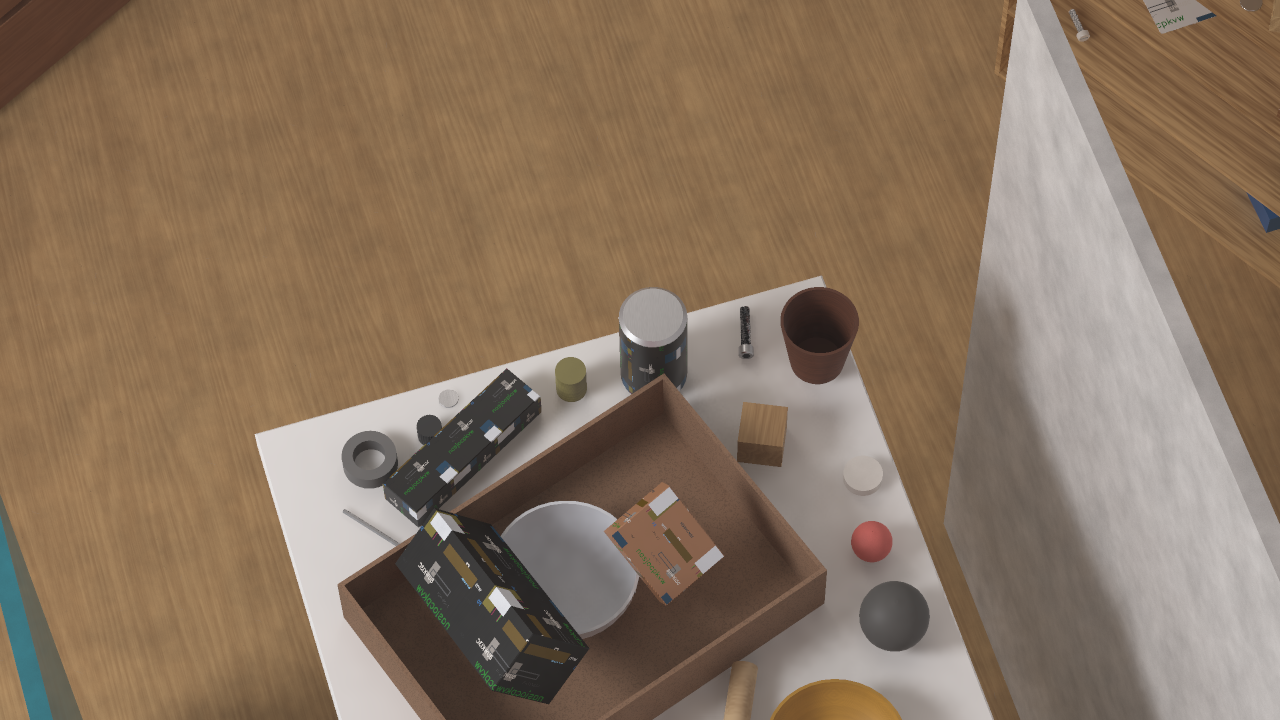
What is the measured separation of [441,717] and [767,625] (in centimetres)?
32.3

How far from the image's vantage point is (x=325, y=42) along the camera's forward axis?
4723mm

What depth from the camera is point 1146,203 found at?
4598 millimetres

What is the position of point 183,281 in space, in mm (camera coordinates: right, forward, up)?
(-558, 4561, 96)

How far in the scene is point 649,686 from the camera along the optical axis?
3.452 metres

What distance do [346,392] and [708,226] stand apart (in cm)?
49.3

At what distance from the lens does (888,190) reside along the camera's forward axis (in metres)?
4.611

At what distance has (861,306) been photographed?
14.876 feet

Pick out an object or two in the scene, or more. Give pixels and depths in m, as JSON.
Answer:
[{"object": "ball", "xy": [871, 541], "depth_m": 3.561}]

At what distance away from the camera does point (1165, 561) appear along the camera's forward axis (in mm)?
3455

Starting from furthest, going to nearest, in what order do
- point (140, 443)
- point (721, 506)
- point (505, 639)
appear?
point (140, 443), point (721, 506), point (505, 639)

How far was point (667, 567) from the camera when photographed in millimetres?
3500

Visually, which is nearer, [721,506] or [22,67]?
[721,506]

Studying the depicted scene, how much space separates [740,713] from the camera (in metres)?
3.492

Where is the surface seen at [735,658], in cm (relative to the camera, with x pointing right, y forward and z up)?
(9.0, 353.3, -28.3)

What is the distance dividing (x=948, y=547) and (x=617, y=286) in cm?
52.6

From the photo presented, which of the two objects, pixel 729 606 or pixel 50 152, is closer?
pixel 729 606

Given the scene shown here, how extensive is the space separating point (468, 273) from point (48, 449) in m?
0.551
